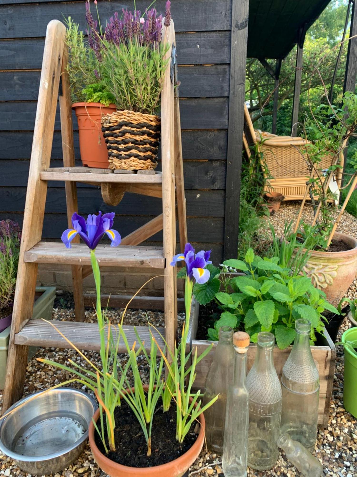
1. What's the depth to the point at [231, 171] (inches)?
63.7
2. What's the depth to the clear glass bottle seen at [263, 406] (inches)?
39.7
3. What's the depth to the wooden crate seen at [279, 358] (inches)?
43.8
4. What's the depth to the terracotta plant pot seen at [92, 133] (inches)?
48.2
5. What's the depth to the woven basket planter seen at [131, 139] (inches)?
44.8
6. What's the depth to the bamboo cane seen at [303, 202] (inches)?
66.9
